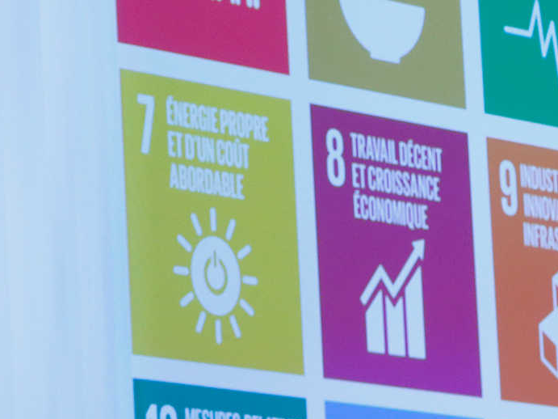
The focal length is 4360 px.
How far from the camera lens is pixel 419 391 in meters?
9.30

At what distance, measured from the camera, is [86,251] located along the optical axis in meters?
8.45

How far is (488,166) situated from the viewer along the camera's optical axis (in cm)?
981

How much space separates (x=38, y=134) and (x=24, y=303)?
36cm

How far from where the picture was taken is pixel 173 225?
345 inches

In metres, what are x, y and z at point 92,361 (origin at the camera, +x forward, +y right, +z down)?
(8.37, -0.36, 0.29)

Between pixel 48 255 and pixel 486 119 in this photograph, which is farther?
pixel 486 119

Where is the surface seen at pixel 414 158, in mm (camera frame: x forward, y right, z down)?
(9554, 297, -112)

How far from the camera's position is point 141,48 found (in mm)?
8807

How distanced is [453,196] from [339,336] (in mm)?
666

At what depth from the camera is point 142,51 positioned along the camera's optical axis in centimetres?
881

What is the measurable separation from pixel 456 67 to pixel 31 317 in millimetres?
1898

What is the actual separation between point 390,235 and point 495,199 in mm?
448

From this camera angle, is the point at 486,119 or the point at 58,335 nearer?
the point at 58,335

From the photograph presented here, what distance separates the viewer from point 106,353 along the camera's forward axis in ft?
27.6

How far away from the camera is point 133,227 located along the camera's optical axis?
8.67 m

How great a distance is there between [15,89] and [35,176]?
0.57 feet

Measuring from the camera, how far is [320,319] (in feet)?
29.9

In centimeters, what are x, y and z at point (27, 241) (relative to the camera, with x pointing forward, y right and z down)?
(827, -48, 6)

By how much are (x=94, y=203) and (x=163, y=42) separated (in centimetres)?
50
